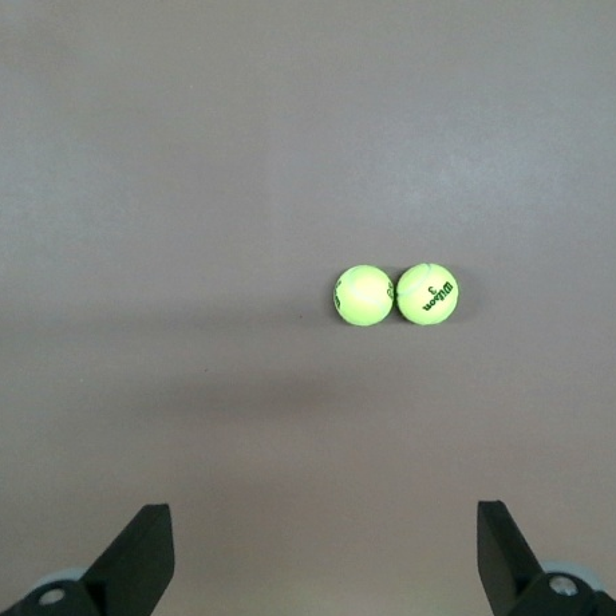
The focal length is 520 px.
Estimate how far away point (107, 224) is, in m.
0.61
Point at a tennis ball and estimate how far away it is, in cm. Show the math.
Pixel: (363, 295)
Edge pixels: (363, 265), (363, 326)
Size in the image = 326 - 265 = 61 px
Actual size ~ 6.6 cm
Distance from the camera = focal length * actual size / size in the image = 520 * 6.6 / 61 = 56.3 cm
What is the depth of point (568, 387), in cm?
63.2
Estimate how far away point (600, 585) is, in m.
0.68
